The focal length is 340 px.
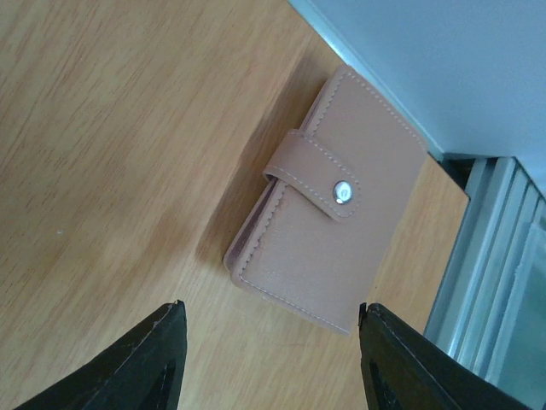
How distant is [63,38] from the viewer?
0.104 m

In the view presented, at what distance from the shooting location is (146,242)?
0.123m

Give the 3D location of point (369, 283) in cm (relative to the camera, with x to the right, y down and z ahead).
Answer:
(4.9, 4.0, 16.6)

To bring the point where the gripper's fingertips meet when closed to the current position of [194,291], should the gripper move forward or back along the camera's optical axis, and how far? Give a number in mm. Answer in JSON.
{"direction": "forward", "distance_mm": 40}

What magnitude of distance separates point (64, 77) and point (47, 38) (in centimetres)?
1.2

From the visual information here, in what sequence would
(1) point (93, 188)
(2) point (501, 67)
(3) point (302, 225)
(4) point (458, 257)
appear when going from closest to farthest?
(1) point (93, 188), (3) point (302, 225), (2) point (501, 67), (4) point (458, 257)

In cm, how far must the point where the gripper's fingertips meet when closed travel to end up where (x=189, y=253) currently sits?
5.2

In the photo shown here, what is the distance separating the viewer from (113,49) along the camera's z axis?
0.369ft

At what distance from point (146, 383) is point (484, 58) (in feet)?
0.723

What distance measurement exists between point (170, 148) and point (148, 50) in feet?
0.114

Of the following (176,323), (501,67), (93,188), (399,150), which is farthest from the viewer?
(501,67)

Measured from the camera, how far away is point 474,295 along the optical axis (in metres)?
0.263

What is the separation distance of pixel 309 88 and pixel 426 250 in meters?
0.140

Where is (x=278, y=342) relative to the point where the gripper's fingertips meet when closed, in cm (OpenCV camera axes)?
(0.3, 3.4, 6.6)

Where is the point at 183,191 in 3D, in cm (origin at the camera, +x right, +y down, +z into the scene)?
(-3.3, -0.4, 13.0)

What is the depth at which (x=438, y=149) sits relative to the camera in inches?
11.57

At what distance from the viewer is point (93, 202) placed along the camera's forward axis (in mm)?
113

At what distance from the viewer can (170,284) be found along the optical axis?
0.129 meters

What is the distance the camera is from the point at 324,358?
180 mm

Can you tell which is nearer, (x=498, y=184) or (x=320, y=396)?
(x=320, y=396)

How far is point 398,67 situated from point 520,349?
0.288 metres

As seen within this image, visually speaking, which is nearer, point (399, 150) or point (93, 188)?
point (93, 188)

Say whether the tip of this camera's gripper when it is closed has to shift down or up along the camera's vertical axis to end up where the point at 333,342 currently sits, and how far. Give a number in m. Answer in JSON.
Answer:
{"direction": "down", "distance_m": 0.043}

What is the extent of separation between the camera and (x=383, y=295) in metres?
0.204

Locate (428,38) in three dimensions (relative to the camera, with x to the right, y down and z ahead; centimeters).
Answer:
(8.8, -9.2, 18.5)

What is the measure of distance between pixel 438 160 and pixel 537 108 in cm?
9.3
